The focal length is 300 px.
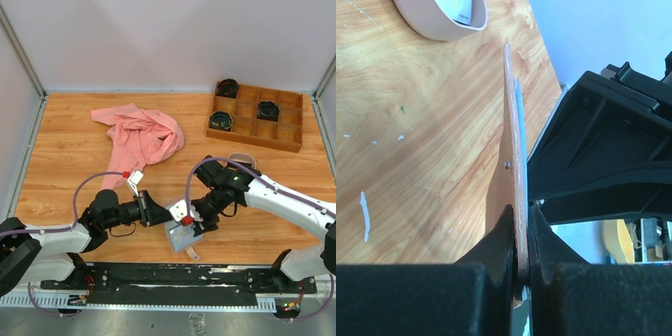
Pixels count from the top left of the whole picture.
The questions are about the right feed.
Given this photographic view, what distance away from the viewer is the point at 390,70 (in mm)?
260

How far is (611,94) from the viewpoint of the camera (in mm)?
154

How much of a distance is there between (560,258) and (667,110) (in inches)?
4.11

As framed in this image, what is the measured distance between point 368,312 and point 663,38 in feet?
2.415

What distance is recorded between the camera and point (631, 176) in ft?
0.471

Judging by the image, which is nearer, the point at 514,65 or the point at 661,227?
the point at 514,65

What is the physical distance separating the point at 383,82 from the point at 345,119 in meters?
0.051

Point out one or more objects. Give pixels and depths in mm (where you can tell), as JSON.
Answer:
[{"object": "tan cover", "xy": [509, 161]}, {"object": "oval pinkish tray", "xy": [441, 17], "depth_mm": 271}]

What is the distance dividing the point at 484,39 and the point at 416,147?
21.8cm

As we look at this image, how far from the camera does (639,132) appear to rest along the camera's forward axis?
0.501 ft

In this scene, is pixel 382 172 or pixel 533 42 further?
pixel 533 42

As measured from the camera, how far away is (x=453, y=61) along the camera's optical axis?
0.339 m

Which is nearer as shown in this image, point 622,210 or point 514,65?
point 622,210

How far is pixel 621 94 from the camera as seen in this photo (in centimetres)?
15.1

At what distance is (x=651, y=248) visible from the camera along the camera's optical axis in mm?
4131

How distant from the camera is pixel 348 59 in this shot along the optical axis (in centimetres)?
22.7

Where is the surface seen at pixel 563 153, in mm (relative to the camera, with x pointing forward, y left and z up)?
(169, -34, 8)

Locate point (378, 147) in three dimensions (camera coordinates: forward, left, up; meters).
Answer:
(0.235, 0.094, 0.015)
